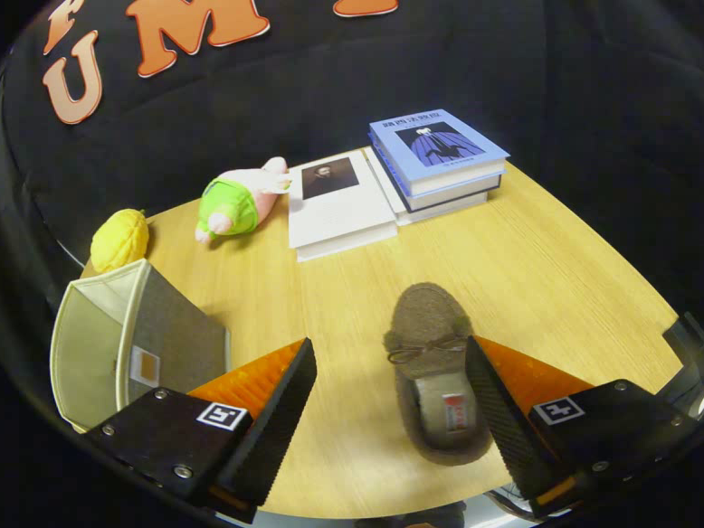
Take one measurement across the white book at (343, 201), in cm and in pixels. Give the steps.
Actual span ≈ 15.7 cm
Opposite edges: (289, 217), (382, 191)
Apparent span = √((382 - 289)² + (217 - 191)²) = 97 px
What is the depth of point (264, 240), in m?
0.468
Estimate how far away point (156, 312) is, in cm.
20.7
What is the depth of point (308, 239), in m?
0.409
